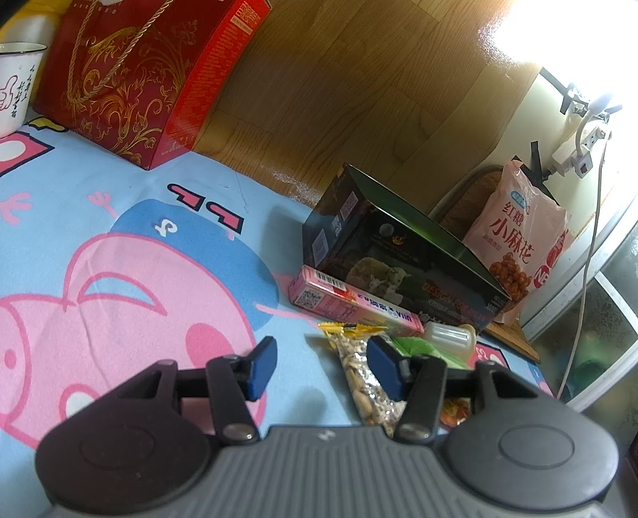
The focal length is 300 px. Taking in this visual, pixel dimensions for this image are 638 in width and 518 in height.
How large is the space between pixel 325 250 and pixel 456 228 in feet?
1.043

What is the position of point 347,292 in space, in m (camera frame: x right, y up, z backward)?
(0.015, -0.014, -0.221)

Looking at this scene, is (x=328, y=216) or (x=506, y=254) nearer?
(x=328, y=216)

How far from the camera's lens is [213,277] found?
0.605 ft

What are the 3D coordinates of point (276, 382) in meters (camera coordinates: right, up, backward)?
(-0.028, -0.059, -0.154)

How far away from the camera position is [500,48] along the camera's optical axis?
27.4 cm

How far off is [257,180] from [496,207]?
35.2 cm

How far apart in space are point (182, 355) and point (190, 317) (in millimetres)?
25

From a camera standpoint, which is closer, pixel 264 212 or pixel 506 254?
pixel 264 212

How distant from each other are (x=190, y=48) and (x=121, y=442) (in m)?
0.267

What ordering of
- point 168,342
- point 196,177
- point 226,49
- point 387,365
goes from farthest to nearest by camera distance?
point 196,177 → point 226,49 → point 168,342 → point 387,365

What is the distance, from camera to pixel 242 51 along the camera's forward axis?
248mm

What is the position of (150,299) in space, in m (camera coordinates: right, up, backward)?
(-0.096, -0.014, -0.142)

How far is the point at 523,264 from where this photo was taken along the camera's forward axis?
1.341ft

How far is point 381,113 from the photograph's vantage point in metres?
0.341

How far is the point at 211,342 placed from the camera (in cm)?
14.8

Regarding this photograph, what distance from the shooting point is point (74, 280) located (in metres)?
0.115

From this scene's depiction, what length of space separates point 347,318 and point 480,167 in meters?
0.365

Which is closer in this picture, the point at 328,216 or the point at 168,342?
the point at 168,342

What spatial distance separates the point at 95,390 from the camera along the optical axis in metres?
0.090

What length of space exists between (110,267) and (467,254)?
1.247 feet

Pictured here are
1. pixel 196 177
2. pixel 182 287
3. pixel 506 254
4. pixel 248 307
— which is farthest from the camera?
pixel 506 254

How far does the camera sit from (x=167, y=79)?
18.6 cm
